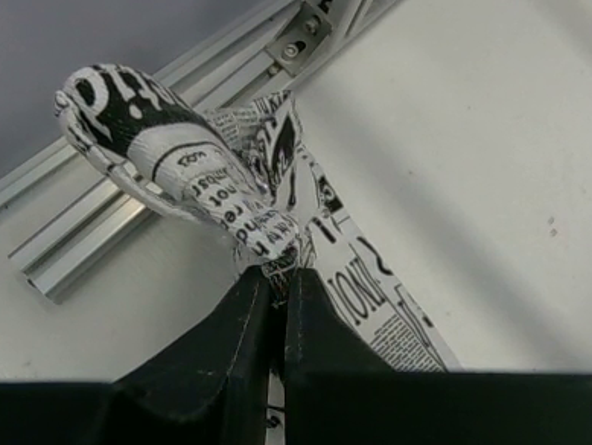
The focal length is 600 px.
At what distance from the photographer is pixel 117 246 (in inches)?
17.58

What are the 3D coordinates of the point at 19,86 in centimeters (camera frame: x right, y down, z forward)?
(-18.9, -9.3, 40.6)

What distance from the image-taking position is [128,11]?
0.432 metres

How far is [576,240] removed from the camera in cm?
53.8

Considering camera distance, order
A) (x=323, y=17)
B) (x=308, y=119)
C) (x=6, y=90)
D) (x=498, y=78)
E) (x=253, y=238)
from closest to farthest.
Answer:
(x=253, y=238) < (x=6, y=90) < (x=323, y=17) < (x=308, y=119) < (x=498, y=78)

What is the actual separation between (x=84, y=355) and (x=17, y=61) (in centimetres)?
20.4

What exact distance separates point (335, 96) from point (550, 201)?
0.723 feet

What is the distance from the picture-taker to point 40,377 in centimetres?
41.1

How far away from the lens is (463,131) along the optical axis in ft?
1.789

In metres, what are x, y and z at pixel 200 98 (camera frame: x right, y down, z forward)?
(-0.076, -0.098, 0.470)

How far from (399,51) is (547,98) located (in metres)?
0.157

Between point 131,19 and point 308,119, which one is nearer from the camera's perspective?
point 131,19

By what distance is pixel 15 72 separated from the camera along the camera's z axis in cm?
39.1

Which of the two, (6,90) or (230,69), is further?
(230,69)

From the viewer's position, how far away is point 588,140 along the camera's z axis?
1.885 feet

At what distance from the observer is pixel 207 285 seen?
1.486ft

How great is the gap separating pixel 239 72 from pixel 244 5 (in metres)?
0.127

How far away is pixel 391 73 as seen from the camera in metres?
0.545

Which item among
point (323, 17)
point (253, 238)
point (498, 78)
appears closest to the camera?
point (253, 238)

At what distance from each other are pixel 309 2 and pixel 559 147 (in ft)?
0.928

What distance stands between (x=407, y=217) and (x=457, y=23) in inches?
8.43

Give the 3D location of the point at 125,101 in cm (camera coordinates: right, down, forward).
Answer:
(-3.9, -2.8, 13.6)
